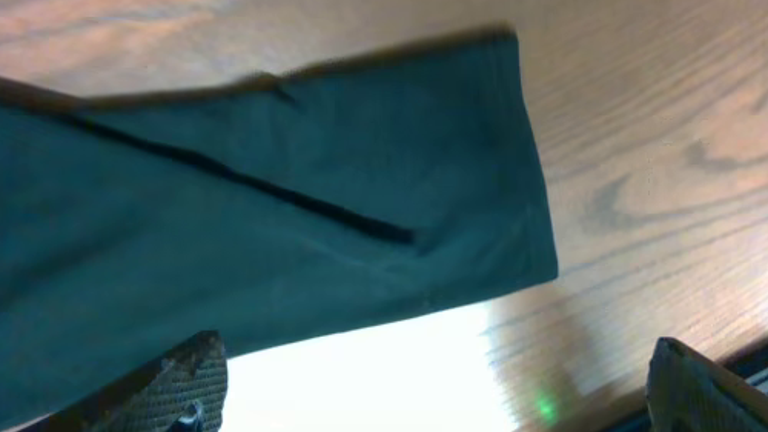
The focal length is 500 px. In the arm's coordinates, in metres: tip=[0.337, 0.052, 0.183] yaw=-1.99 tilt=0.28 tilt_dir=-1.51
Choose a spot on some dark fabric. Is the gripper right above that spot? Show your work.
Dark fabric: at (317, 205)
Spot straight below the gripper: (352, 153)
Error right in the image ≈ -0.021 m
Error up in the image ≈ -0.030 m
Image right, in the arm's axes = (cos(yaw), sin(yaw)) = (cos(-1.99), sin(-1.99)) = (-0.407, -0.913)
Image up, in the arm's axes = (-sin(yaw), cos(yaw)) = (0.913, -0.407)
Move = error right × image right + error up × image up = -0.021 × (-0.407, -0.913) + (-0.030) × (0.913, -0.407) = (-0.019, 0.031) m
Target = tip + move = (0.337, 0.052) + (-0.019, 0.031) = (0.318, 0.083) m
Length of the move = √((-0.019)² + 0.031²) = 0.036 m
Lined up (within 0.02 m)? 0.036 ≥ 0.02, so no
